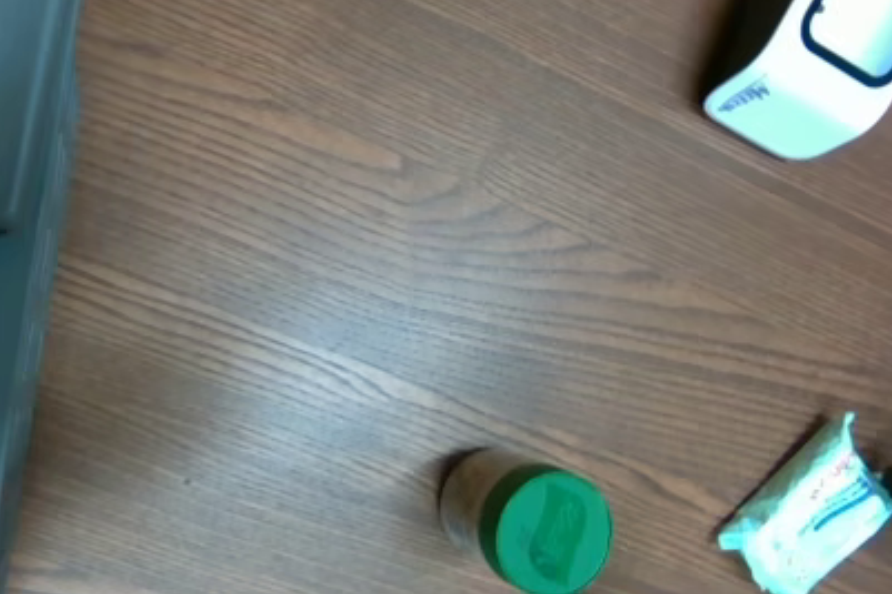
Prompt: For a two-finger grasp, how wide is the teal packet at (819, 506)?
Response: Approximately 7.1 cm

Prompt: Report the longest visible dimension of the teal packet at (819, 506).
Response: Approximately 10.5 cm

